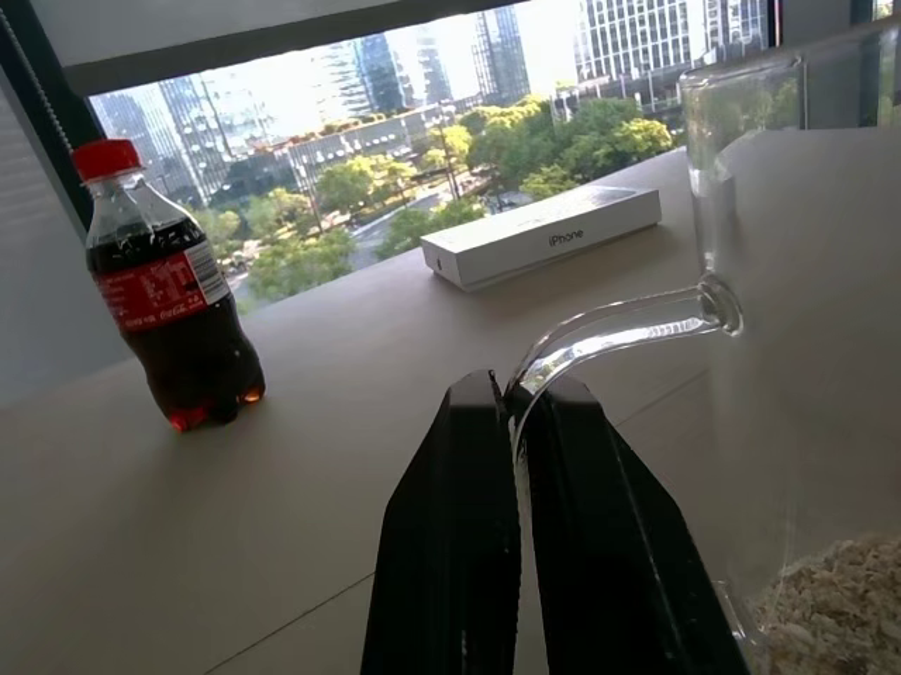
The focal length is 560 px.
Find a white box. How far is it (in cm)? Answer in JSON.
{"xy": [483, 252], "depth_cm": 42.0}
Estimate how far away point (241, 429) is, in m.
0.295
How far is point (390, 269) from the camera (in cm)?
53.0
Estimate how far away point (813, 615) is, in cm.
12.2
